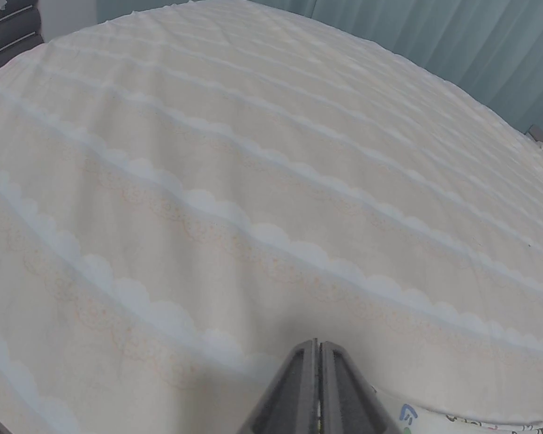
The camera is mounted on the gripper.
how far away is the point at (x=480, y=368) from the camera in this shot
About 11.8 cm.
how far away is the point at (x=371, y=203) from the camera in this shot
About 20.1 cm.
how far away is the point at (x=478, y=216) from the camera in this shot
About 22.5 cm.
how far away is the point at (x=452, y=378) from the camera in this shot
About 11.4 cm.
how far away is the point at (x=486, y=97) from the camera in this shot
About 84.9 cm.
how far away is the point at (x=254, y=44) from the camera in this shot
About 41.4 cm.
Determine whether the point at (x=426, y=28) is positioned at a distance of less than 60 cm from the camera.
No.
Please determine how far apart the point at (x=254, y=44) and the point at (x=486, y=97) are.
About 121.8 cm.
